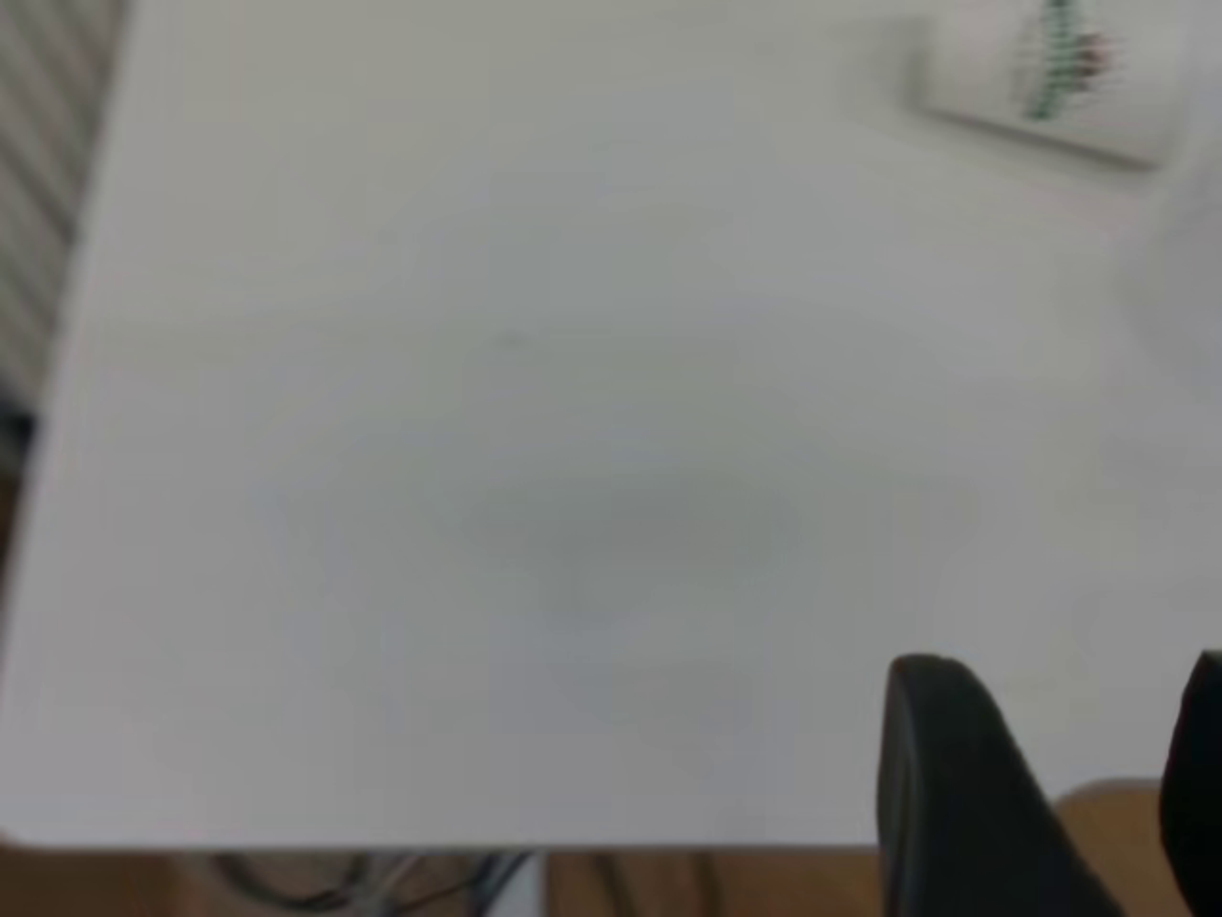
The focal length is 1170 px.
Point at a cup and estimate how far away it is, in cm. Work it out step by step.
Position in the image: (1051, 77)
Edge pixels: (921, 84), (1182, 84)
Apparent size = 1182 - 921 = 261 px
True size ≈ 13.0 cm
Distance from the camera = focal length · true size / apparent size = 1170 · 13.0 / 261 = 58.3 cm
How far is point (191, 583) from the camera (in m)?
0.515
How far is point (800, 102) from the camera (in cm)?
62.2
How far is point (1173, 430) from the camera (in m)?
0.531
